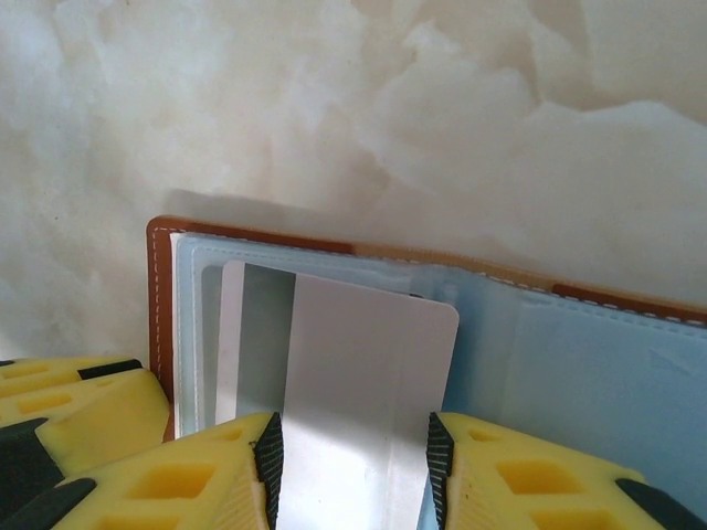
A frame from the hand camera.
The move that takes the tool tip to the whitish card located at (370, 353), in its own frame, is 0.3 cm to the right, 1.4 cm up and 0.9 cm forward.
